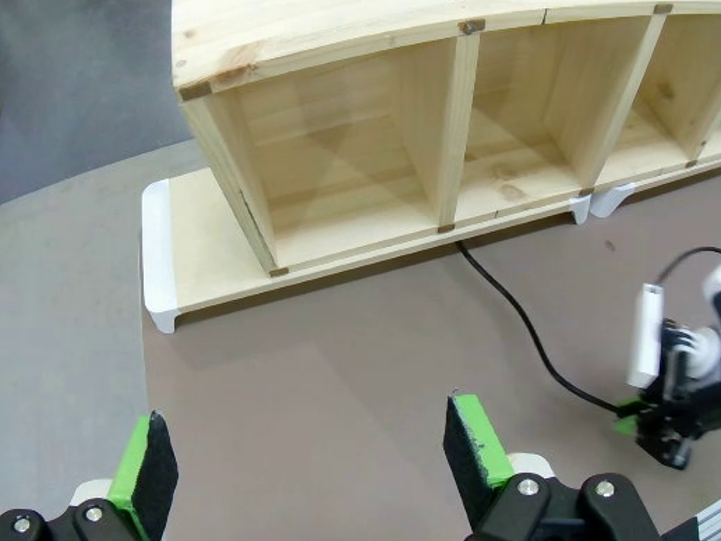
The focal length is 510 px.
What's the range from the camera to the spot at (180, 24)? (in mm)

~325 mm

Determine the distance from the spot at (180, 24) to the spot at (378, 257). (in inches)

~12.6 in

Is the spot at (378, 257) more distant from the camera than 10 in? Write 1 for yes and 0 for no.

1

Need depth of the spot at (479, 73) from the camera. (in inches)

~23.5 in

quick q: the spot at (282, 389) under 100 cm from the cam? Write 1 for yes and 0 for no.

1

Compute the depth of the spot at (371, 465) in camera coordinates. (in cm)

~50.1 cm

